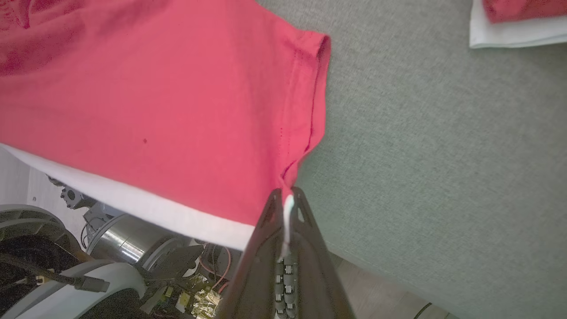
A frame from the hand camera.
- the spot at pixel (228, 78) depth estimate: 176 mm.
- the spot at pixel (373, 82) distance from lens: 163 mm.
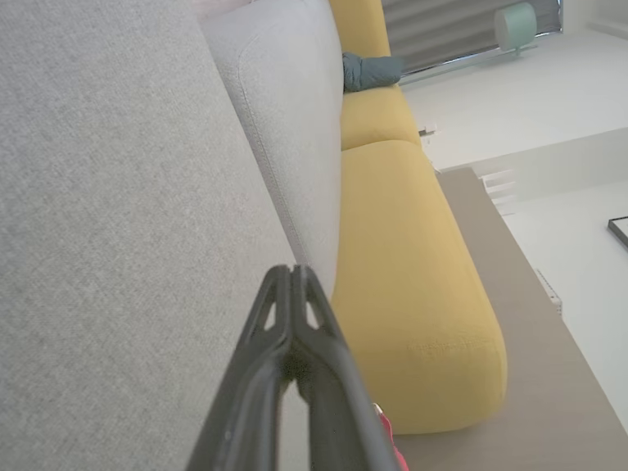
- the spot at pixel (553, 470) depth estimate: 828 mm.
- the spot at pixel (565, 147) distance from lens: 1927 mm.
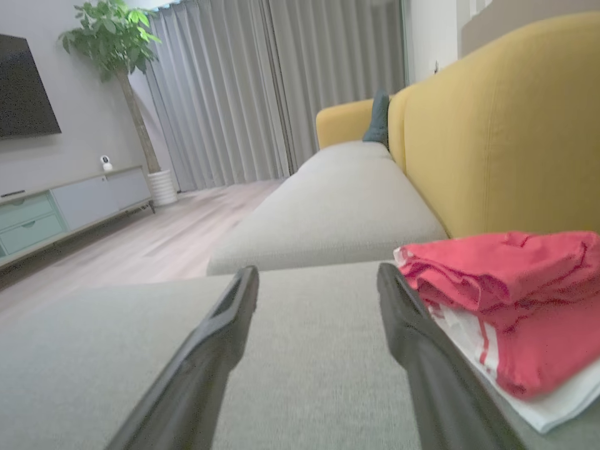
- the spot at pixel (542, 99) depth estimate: 442 mm.
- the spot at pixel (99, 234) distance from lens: 2766 mm.
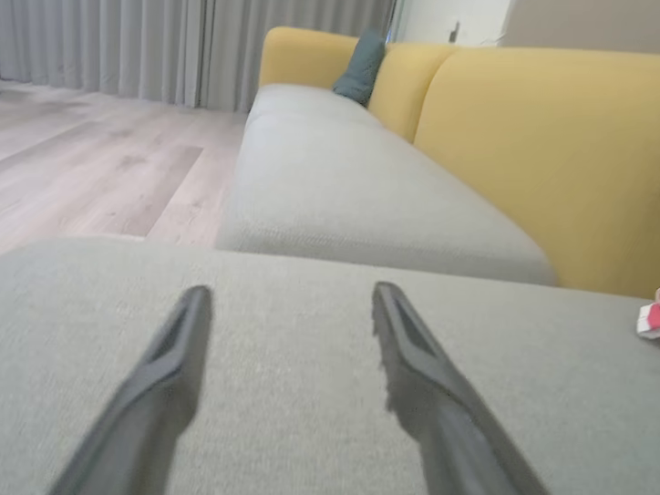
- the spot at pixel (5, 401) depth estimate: 250 mm.
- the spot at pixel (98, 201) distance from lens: 1477 mm.
